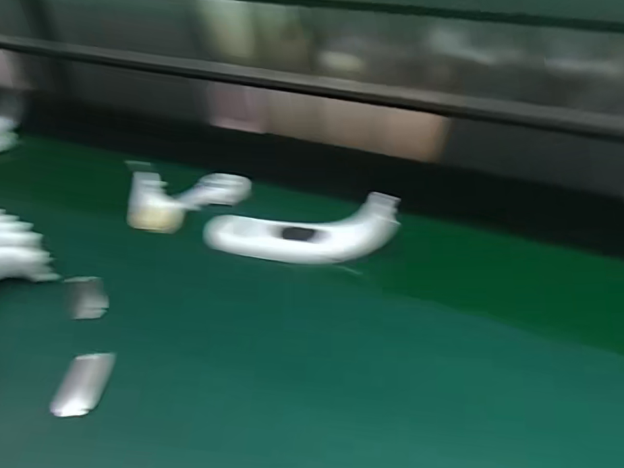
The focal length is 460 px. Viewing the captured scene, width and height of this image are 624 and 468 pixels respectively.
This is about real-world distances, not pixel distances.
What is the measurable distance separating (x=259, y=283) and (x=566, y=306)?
1.688ft

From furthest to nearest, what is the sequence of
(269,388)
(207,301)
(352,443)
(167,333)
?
(352,443) → (269,388) → (207,301) → (167,333)

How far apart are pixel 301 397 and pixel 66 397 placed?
1.119 feet

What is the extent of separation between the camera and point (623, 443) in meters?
0.69

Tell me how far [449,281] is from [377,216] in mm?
370

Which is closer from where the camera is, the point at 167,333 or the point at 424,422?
the point at 167,333

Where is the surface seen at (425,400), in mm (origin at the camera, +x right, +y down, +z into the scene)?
(182, 267, 749)

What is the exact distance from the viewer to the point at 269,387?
24.51 inches

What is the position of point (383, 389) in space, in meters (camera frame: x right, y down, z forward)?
(0.113, 0.247, 0.737)

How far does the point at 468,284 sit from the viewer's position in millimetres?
809

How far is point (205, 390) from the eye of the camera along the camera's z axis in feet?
1.77

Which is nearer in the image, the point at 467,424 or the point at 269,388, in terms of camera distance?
the point at 269,388

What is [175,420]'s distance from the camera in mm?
498

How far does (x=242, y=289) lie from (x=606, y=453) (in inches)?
23.21

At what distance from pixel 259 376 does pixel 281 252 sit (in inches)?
7.68

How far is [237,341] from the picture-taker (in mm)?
594

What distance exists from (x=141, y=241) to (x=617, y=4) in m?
1.32

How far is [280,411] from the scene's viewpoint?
0.63m

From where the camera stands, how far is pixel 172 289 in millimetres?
506

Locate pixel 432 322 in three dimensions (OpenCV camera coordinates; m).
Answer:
(0.206, 0.152, 0.797)

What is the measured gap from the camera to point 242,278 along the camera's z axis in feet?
2.04

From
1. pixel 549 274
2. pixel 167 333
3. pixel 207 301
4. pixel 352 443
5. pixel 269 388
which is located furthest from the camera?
pixel 549 274
